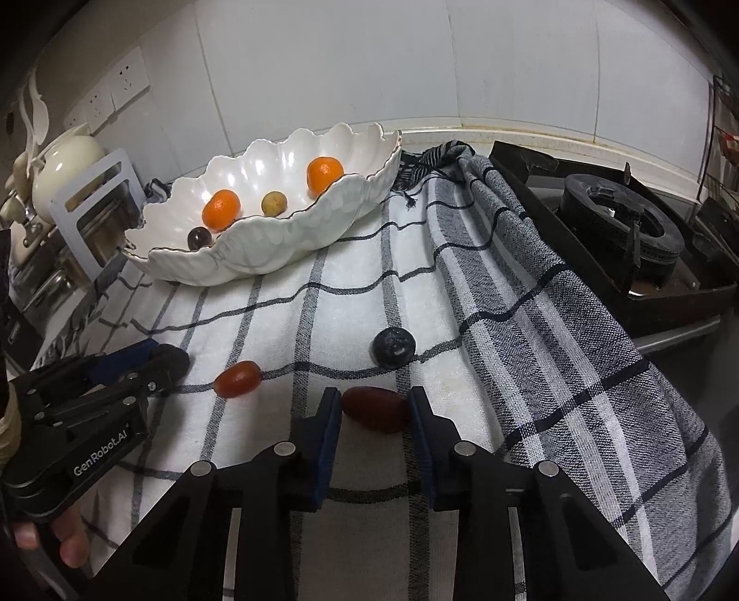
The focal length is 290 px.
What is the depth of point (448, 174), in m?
0.269
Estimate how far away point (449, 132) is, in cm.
32.3
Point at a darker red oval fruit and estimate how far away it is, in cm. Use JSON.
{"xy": [381, 409], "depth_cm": 11.7}
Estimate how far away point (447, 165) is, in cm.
27.3
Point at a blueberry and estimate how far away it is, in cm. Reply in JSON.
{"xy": [393, 347], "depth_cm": 14.1}
